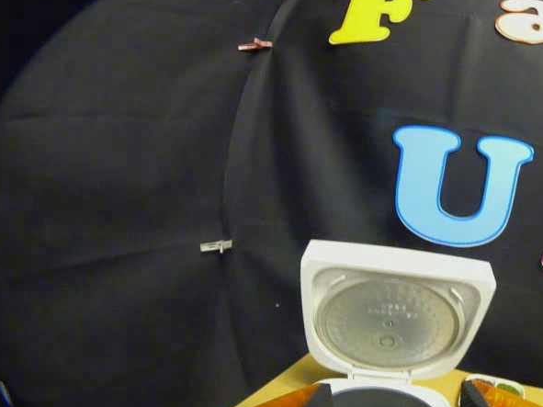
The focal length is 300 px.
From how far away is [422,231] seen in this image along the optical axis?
62.7 cm

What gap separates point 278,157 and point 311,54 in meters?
0.38

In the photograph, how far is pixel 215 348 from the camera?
35.71 inches

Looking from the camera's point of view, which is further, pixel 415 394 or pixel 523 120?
pixel 523 120

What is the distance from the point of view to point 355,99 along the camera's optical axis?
73.7 cm

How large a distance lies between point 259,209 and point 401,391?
69.2 cm

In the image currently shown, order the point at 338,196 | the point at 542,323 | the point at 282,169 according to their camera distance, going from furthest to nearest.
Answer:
the point at 282,169, the point at 338,196, the point at 542,323

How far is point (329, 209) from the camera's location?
2.575 feet

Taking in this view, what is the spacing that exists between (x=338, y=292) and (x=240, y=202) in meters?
0.62

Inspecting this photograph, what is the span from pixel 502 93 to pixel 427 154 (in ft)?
0.85

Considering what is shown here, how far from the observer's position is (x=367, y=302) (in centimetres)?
33.0

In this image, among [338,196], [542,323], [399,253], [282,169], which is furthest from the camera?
[282,169]

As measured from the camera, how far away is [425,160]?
0.62m

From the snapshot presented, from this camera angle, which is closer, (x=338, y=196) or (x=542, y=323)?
(x=542, y=323)

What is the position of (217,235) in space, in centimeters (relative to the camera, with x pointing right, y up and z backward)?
(-17.4, -10.5, -91.6)

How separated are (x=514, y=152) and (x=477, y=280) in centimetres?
43.8

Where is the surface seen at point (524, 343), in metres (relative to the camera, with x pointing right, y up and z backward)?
(0.574, -0.373, -0.423)

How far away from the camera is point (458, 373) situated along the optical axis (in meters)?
0.49

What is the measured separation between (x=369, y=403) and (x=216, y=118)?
0.89 meters

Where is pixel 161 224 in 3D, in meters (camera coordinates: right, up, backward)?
(-0.323, -0.051, -0.805)

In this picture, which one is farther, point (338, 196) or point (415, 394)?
point (338, 196)

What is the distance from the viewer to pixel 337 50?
0.76 m

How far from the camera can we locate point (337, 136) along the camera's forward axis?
2.538 ft
